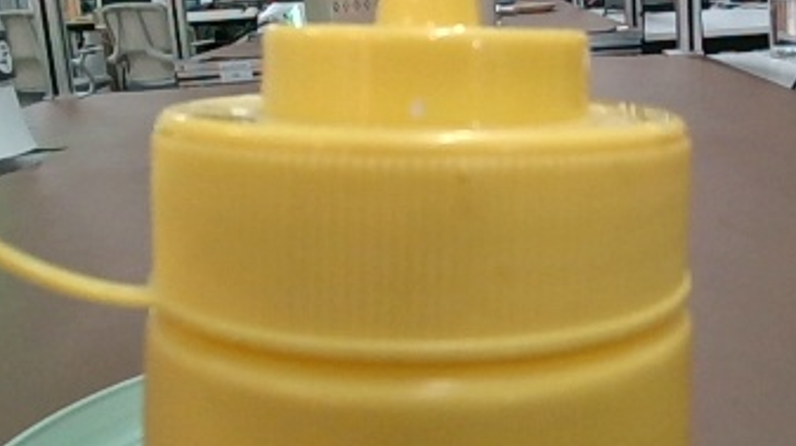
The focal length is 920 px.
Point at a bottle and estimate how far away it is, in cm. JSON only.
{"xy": [423, 371], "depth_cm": 8.2}
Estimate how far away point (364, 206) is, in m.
0.08
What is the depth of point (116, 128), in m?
1.23
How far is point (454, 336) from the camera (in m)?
0.08
